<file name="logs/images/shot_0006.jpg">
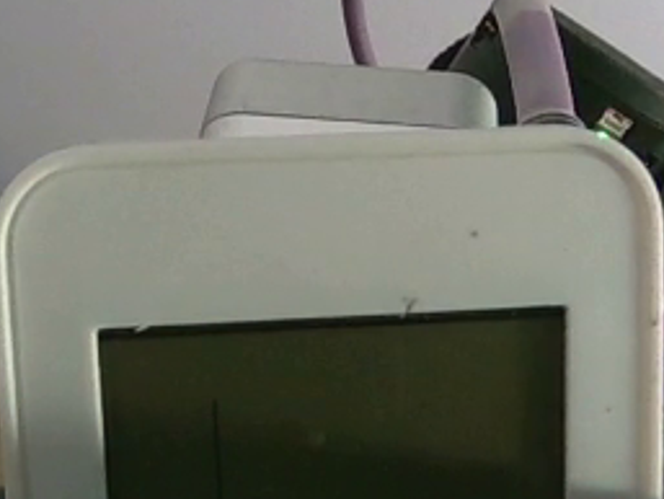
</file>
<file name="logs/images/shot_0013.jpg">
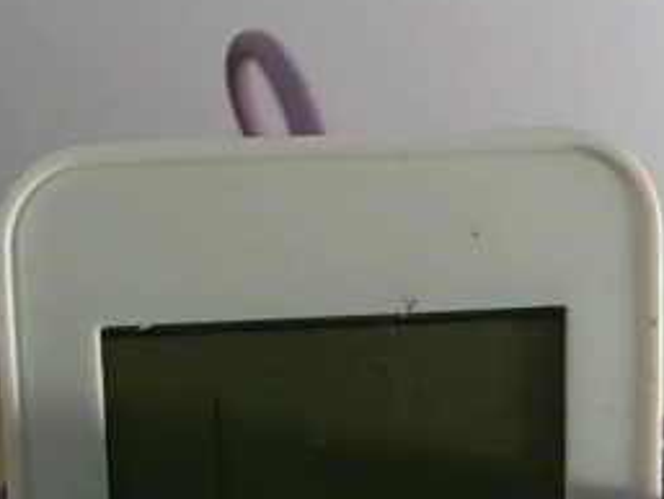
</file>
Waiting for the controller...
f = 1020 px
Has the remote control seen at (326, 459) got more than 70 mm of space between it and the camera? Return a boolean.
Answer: true
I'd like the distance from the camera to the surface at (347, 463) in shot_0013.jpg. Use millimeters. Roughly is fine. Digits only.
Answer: 84
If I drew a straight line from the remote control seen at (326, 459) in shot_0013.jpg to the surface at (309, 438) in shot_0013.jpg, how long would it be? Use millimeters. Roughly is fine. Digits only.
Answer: 2
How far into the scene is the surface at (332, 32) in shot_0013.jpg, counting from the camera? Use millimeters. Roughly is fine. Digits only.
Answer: 686
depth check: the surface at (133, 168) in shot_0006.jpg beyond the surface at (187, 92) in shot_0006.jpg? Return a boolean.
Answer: false
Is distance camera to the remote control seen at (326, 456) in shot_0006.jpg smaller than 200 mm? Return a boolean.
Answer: true
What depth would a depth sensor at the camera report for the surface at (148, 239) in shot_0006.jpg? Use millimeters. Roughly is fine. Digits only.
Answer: 81
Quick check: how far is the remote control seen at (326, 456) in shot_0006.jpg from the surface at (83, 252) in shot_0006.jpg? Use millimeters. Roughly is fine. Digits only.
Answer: 26
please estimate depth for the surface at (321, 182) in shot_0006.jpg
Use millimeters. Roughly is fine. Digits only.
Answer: 82
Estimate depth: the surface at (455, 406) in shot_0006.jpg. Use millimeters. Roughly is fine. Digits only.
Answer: 85
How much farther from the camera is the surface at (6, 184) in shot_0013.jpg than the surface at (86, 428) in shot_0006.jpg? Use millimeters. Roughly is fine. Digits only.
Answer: 642
